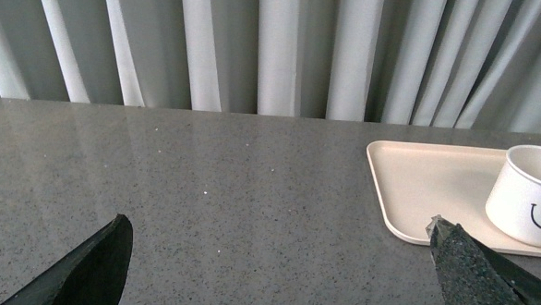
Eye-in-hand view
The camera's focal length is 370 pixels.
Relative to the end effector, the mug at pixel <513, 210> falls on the right.
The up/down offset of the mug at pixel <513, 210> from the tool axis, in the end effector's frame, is 18.8 cm down.
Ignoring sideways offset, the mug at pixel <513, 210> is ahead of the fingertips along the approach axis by 23.8 cm.
